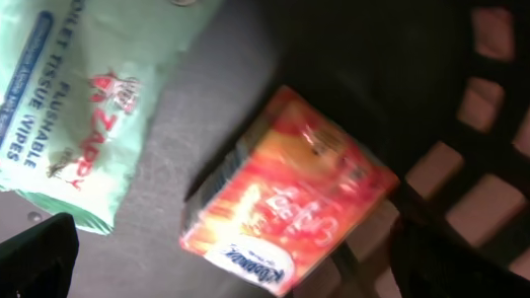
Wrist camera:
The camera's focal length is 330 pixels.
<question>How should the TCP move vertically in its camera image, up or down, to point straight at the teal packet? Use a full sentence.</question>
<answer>As shown by the wrist cam, the gripper reaches the teal packet in aim by moving up.</answer>
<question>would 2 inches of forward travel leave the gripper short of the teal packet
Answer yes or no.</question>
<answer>No</answer>
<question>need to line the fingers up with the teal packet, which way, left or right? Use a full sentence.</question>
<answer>To reach the teal packet, the hand has to go left.</answer>
